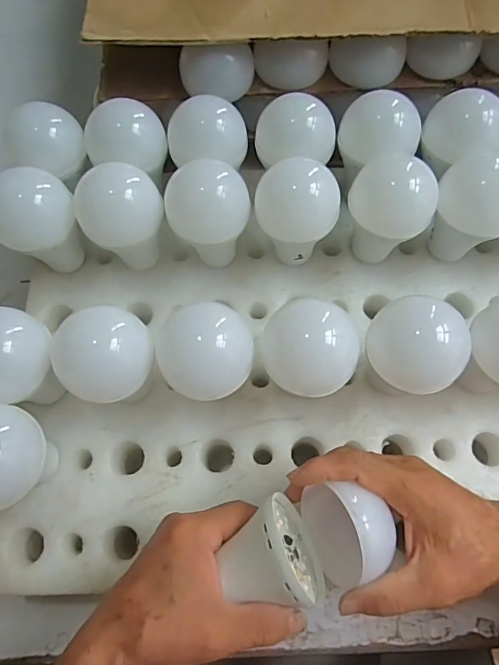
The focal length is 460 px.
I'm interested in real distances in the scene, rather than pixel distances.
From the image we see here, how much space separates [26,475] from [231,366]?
0.14 metres

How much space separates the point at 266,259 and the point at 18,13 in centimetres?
57.2

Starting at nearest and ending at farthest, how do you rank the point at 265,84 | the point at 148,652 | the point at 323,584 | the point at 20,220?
the point at 148,652, the point at 323,584, the point at 20,220, the point at 265,84

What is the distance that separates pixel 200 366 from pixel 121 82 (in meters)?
0.28

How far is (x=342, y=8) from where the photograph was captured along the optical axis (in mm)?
372

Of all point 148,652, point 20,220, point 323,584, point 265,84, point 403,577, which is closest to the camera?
point 148,652

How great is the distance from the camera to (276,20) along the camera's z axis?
36.9 centimetres

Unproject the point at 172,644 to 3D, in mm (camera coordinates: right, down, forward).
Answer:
(-40, 163, 241)

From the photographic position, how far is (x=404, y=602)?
258 millimetres

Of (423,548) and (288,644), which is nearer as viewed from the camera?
(423,548)

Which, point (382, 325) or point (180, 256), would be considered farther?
point (180, 256)

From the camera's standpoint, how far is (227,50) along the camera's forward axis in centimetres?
39.4

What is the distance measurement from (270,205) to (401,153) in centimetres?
11.4

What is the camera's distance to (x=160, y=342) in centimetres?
30.5

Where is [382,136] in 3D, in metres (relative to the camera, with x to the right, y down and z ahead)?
(0.105, -0.154, 0.365)

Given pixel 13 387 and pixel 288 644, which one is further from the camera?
pixel 288 644

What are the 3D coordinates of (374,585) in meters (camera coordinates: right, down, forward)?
(0.071, 0.144, 0.262)

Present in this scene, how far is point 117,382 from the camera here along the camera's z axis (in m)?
0.30

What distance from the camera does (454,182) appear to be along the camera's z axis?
13.84 inches

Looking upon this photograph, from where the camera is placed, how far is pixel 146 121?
14.96 inches

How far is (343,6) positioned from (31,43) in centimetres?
49.3

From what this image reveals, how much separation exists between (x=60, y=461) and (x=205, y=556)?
5.92 inches

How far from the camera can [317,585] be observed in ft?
0.96
